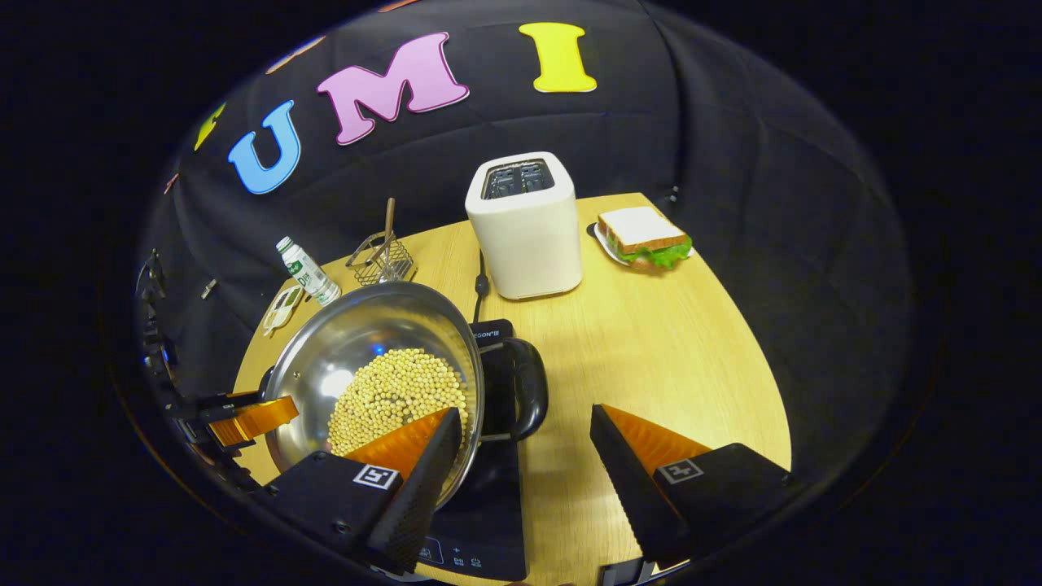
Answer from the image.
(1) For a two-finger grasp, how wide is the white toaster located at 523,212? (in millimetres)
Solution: Approximately 116 millimetres
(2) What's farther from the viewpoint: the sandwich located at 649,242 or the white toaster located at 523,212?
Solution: The sandwich
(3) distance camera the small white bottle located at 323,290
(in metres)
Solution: Approximately 0.462 metres
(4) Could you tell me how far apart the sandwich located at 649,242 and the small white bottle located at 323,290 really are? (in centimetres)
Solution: Approximately 64.1 centimetres
